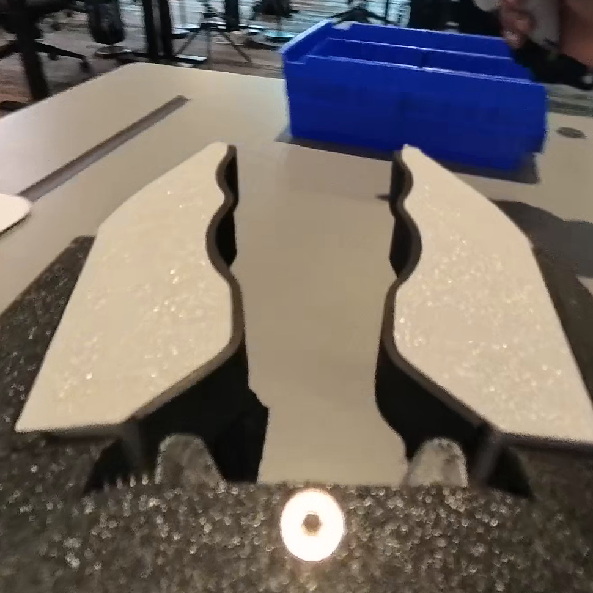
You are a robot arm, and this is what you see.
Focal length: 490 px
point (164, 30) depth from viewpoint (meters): 3.109
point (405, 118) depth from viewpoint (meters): 0.502
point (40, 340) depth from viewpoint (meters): 0.077
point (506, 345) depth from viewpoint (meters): 0.075
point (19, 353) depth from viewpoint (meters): 0.075
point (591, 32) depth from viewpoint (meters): 0.303
